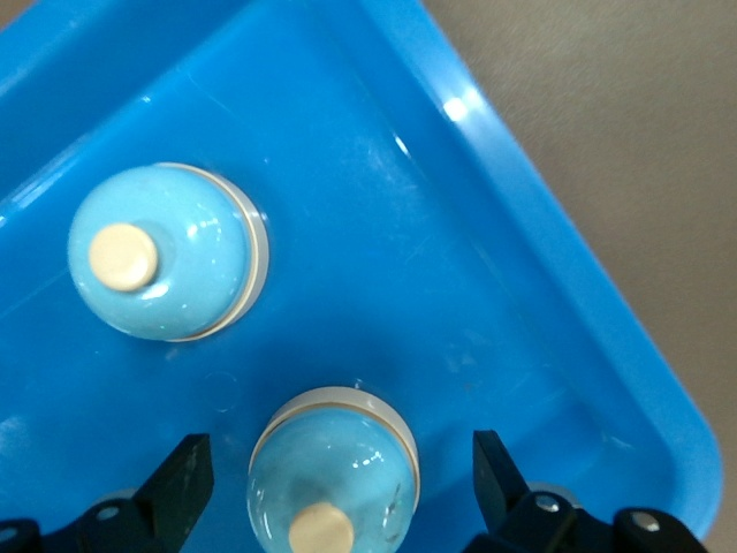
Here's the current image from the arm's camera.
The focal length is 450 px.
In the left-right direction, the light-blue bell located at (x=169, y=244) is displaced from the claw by 49 mm to the left.
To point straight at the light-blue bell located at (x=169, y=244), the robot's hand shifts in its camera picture up.
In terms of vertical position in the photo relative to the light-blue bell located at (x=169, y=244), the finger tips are further down.
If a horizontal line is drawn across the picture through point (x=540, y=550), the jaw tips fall above it.
